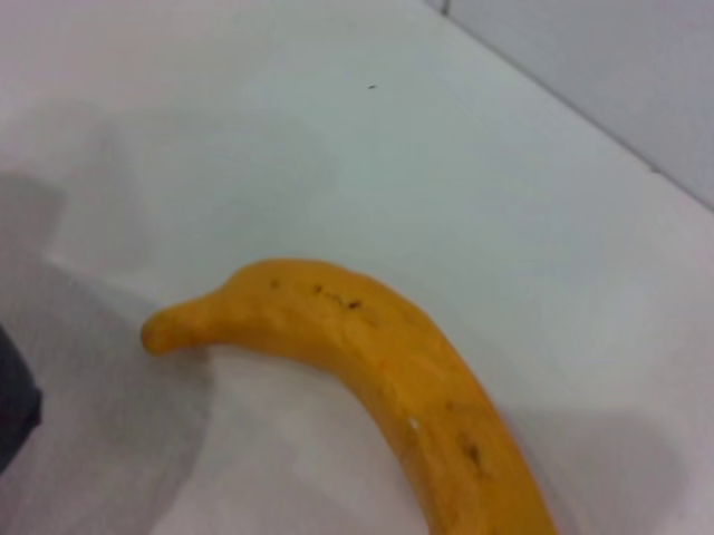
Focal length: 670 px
Question: Roughly how far is the surface at (67,142) from the surface at (657,259) in the actual scene? Answer in cm.
Answer: 26.3 centimetres

Question: Roughly how far is the surface at (474,292) from the surface at (162,30) in the actual scene? Answer in cm.
Answer: 20.7 centimetres

Question: Roughly how far is the surface at (526,295) from the surface at (64,98) in the actual scene? Answer in cm.
Answer: 22.5 centimetres

Question: The surface at (526,295) closer than 60 centimetres to the lens? Write 1 for yes and 0 for no.
Answer: 1

Question: Checking: how far is the surface at (474,292) from my camera right now? Answer in cm.
Answer: 27.9 centimetres

Question: the surface at (67,142) or the surface at (162,30) nearer to camera
Answer: The surface at (67,142)

